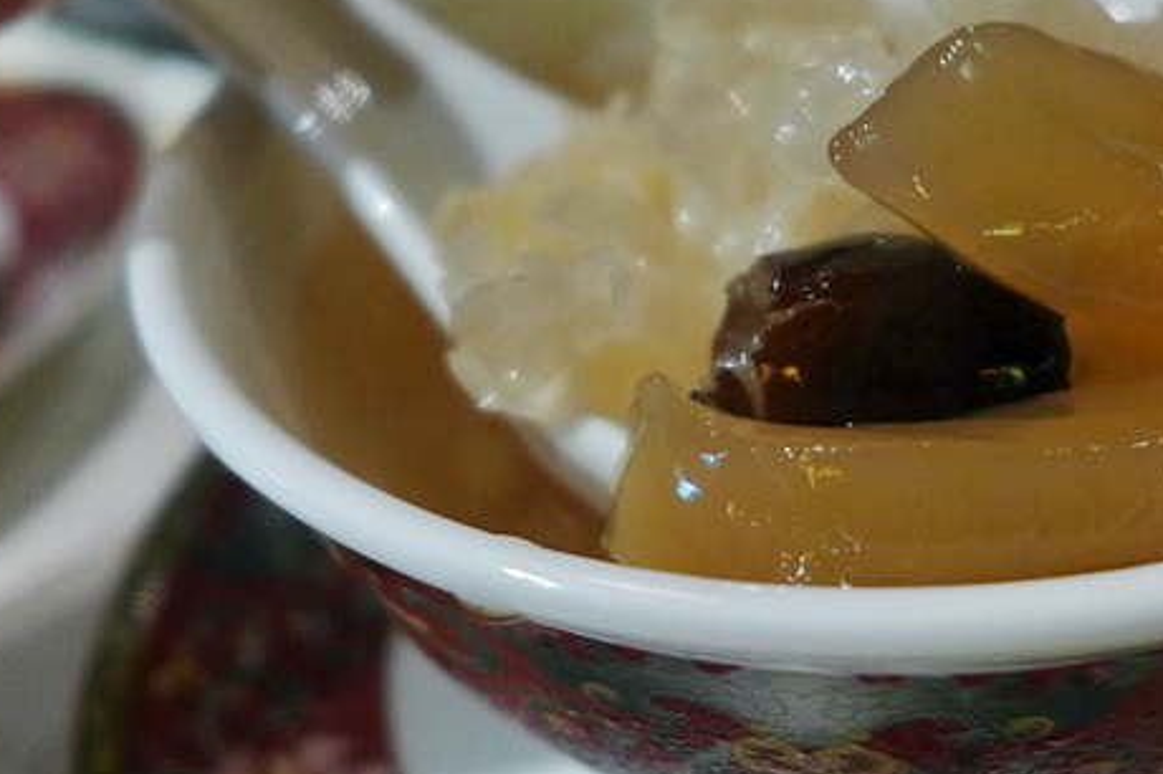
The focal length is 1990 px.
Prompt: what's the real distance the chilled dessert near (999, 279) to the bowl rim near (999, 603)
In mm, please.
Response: 29

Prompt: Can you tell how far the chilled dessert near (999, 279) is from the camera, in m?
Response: 0.14

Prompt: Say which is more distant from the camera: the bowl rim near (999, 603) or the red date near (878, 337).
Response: red date

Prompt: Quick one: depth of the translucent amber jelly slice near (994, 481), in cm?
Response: 13

